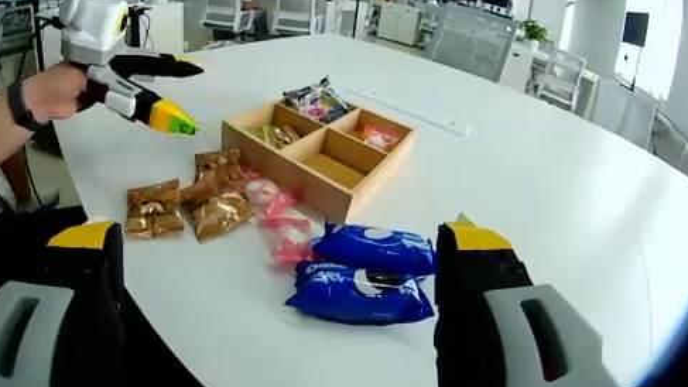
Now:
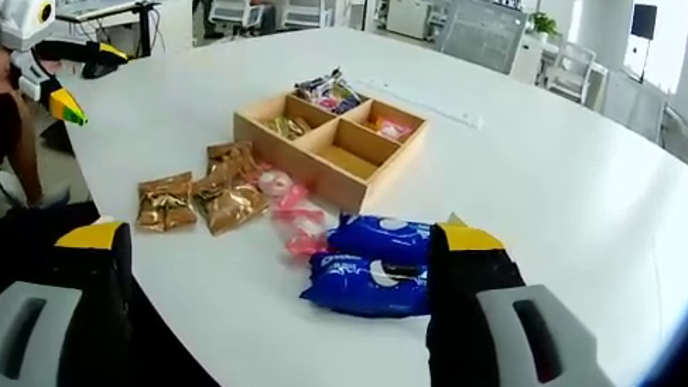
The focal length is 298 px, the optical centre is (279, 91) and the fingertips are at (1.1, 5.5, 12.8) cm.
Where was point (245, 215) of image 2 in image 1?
[231, 223]
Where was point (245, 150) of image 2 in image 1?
[232, 158]
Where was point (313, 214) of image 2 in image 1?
[299, 223]
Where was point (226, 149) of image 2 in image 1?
[214, 156]
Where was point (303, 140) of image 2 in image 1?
[290, 149]
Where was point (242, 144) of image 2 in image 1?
[229, 152]
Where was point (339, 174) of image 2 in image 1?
[325, 183]
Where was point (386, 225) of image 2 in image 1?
[370, 234]
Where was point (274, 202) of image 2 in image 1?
[261, 210]
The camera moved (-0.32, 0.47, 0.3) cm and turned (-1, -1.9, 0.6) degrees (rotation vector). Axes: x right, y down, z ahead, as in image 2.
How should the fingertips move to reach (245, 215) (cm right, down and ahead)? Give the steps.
Same point in image 1: (231, 223)
Lens distortion: small
Without the rotation = (231, 223) rotated by (1, 1.9, -0.6) degrees = (243, 217)
Disparity in x = 243 − 245 = -2 px, too small to triangulate
Depth by eye ≈ 27.4 cm
Right of the camera ≈ -3.4 cm
Down from the camera ≈ 12.2 cm
Offset = (right, down, depth) − fingertips = (-3.4, 12.2, 27.4) − (1.1, 5.5, 12.8) = (-4.5, 6.7, 14.6) cm
Between the fingers? no
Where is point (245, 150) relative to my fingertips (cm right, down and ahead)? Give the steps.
Same point in image 1: (232, 158)
Lens distortion: small
Without the rotation = (232, 158) rotated by (1, 1.9, -0.6) degrees = (243, 153)
Disparity in y = 153 − 150 = 3 px, too small to triangulate
Depth by eye ≈ 34.8 cm
Right of the camera ≈ -4.1 cm
Down from the camera ≈ 7.0 cm
Offset = (right, down, depth) − fingertips = (-4.1, 7.0, 34.8) − (1.1, 5.5, 12.8) = (-5.2, 1.5, 22.0) cm
Between the fingers? no
